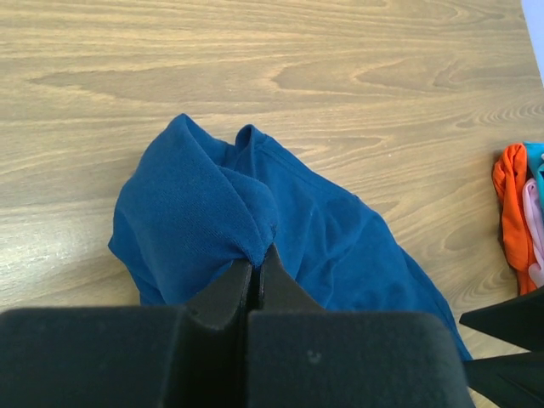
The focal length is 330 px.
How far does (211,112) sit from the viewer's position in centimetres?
27.9

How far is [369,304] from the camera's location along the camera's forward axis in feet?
0.990

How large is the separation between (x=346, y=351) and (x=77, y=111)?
0.261 m

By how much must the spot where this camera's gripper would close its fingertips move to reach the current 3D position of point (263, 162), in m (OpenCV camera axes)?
(-0.002, -0.055, 0.117)

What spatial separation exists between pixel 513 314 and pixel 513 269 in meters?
0.176

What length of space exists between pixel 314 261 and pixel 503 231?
32.4 centimetres

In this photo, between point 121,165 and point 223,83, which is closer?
point 121,165

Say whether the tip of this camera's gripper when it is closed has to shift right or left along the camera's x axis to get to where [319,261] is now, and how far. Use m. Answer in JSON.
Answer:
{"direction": "right", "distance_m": 0.043}

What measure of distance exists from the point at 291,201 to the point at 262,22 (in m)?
0.180

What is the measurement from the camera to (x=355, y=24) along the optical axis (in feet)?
1.235

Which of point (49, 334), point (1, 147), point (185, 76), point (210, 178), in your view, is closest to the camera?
point (49, 334)

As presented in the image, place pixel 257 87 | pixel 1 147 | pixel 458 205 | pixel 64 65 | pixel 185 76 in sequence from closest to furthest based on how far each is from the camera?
pixel 1 147, pixel 64 65, pixel 185 76, pixel 257 87, pixel 458 205

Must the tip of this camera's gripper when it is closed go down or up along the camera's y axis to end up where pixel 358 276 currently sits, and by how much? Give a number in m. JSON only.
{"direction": "down", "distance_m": 0.043}

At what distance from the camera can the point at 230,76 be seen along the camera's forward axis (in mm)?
292

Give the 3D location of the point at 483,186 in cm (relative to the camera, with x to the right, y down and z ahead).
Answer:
(28.5, -2.9, 44.9)

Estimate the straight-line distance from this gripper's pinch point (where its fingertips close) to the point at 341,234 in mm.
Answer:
153

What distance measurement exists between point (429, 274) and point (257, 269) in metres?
0.325

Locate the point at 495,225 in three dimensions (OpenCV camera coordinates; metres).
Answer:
(0.303, 0.024, 0.451)

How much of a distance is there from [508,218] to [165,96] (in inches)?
17.77

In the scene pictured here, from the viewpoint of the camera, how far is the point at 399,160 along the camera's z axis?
37.8 cm

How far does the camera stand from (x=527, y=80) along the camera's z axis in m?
0.552

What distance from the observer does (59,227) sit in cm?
21.7

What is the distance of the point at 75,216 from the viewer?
0.223 metres

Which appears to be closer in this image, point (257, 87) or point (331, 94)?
point (257, 87)

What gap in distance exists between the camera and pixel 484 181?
1.484ft

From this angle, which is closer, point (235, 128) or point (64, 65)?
point (64, 65)

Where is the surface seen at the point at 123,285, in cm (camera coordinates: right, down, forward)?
(-10.5, 5.4, 23.0)
